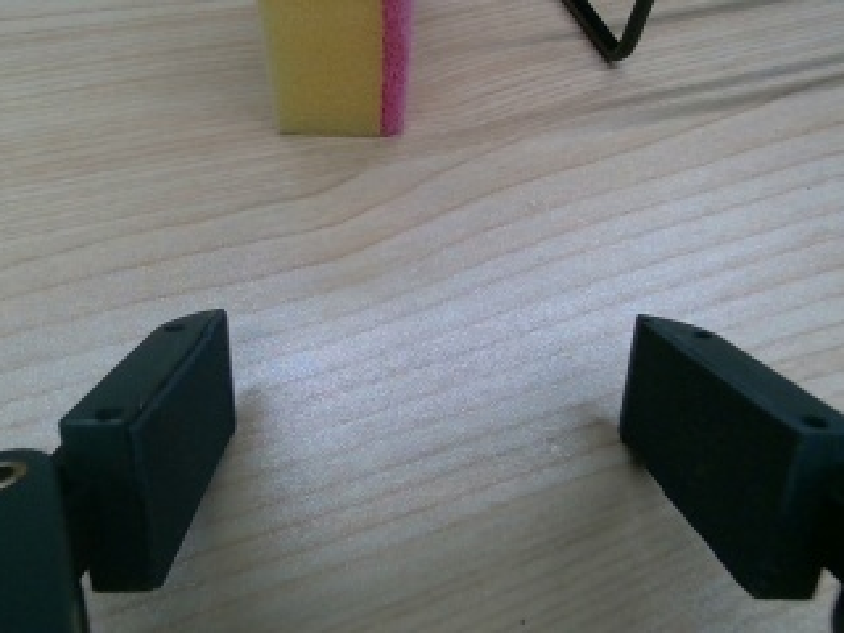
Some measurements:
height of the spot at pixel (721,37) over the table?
0.0 cm
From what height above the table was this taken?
10.4 cm
